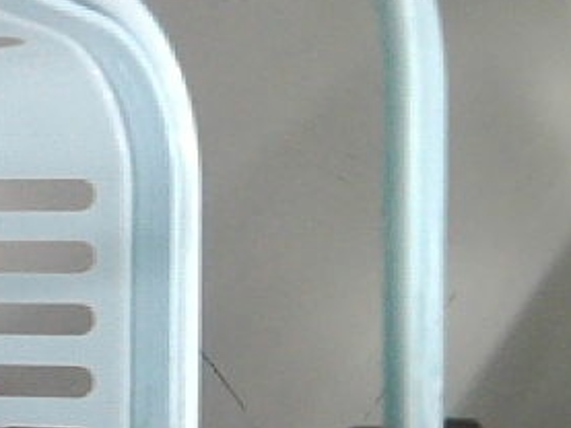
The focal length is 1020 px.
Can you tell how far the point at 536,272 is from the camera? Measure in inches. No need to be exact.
68 inches

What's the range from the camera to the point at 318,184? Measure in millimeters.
1396 millimeters

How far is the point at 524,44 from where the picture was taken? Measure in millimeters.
1756 millimeters

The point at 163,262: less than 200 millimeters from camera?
no

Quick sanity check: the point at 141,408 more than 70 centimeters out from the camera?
no

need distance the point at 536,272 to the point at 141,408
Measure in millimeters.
1518 millimeters

